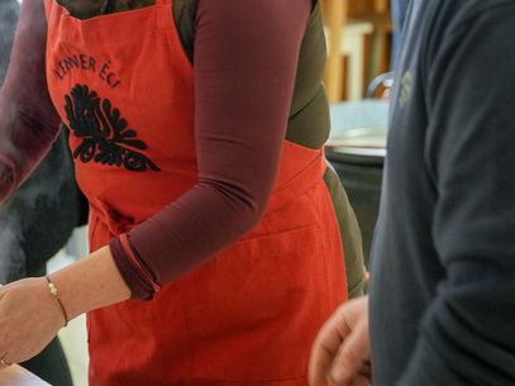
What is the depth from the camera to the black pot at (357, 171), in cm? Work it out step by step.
Edge pixels: (385, 98), (368, 266)
Actual span across the view ≈ 34.5 cm
Apparent span = √((385 − 368)² + (266 − 98)²) = 169 px
Focal length ≈ 1450 px
Depth = focal length × actual span / apparent span = 1450 × 34.5 / 169 = 296.0 cm
